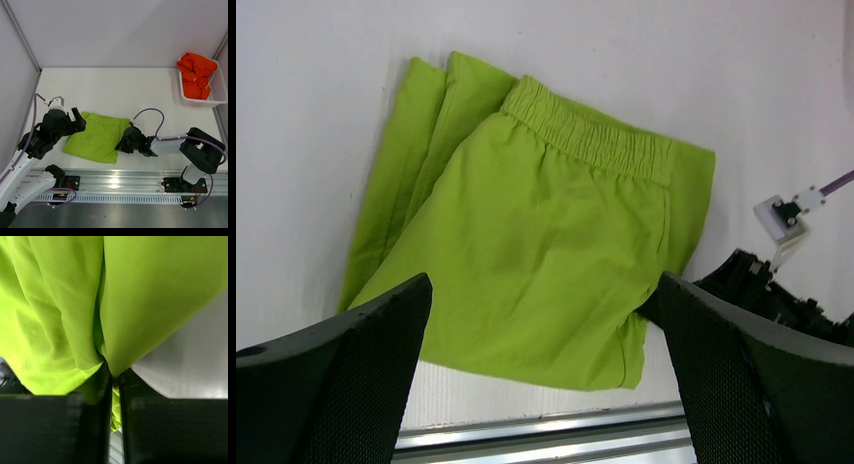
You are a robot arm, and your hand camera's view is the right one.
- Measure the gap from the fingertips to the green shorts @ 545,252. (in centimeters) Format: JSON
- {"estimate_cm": 17.6}
